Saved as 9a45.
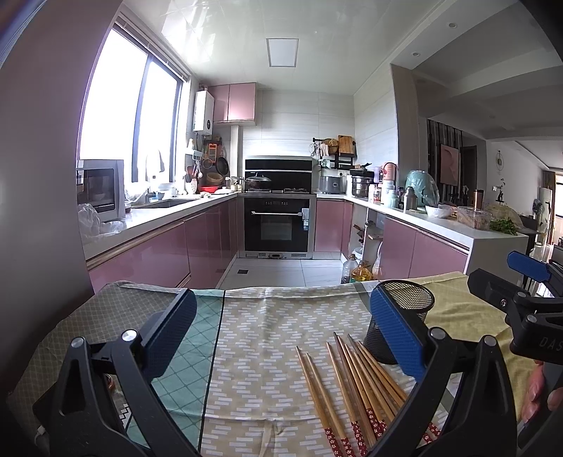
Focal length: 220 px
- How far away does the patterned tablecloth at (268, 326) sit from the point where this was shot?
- The distance between the lens and the patterned tablecloth at (268, 326) is 0.325m.
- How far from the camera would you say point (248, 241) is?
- Point (248, 241) has a depth from the camera of 2.539m.
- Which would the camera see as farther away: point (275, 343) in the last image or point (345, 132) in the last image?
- Of point (275, 343) in the last image and point (345, 132) in the last image, the more remote from the camera is point (345, 132) in the last image.
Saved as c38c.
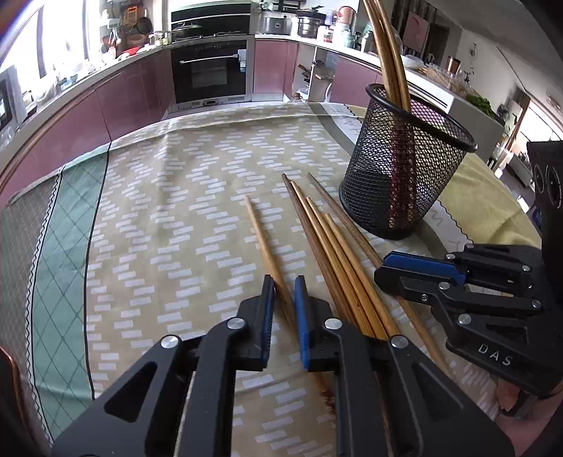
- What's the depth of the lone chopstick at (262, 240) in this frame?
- The depth of the lone chopstick at (262, 240) is 0.146m.
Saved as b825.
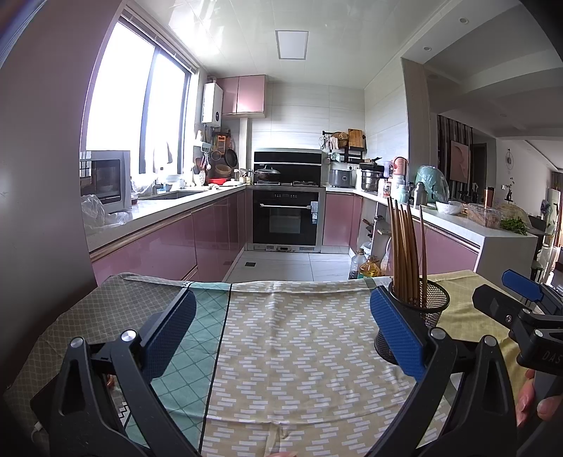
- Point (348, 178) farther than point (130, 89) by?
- The depth of point (348, 178) exceeds that of point (130, 89) by 1.452m.
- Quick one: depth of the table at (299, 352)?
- The table at (299, 352) has a depth from the camera of 0.255m.
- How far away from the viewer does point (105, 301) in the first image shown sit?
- From where the picture was taken, point (105, 301) in the first image shown is about 0.297m away.
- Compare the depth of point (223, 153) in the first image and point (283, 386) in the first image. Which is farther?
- Of the two, point (223, 153) in the first image and point (283, 386) in the first image, the farther is point (223, 153) in the first image.
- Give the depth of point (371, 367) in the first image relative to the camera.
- Point (371, 367) in the first image is at a depth of 0.231m.
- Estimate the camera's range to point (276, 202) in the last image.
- The image puts point (276, 202) in the last image at a depth of 2.437m.
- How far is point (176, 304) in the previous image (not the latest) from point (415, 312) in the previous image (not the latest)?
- Straight-line distance, point (176, 304) in the previous image (not the latest) to point (415, 312) in the previous image (not the latest): 0.154m.
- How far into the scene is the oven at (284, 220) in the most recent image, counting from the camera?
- The estimated depth of the oven at (284, 220) in the most recent image from the camera is 2.496m.
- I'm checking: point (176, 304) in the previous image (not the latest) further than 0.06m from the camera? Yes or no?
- Yes
